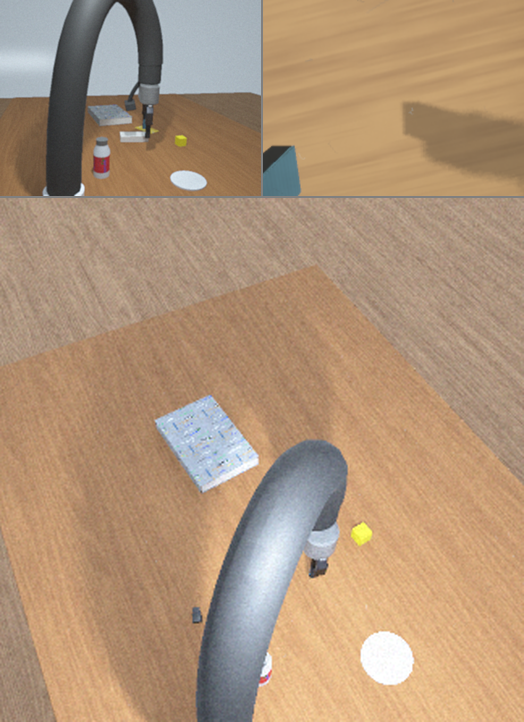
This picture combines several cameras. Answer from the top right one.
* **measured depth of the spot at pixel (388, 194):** 16.3 centimetres.
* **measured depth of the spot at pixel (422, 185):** 15.8 centimetres.
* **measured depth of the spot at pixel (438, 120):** 14.4 centimetres.
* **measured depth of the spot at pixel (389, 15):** 13.0 centimetres.
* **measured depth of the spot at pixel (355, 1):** 13.1 centimetres.
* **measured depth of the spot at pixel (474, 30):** 12.5 centimetres.
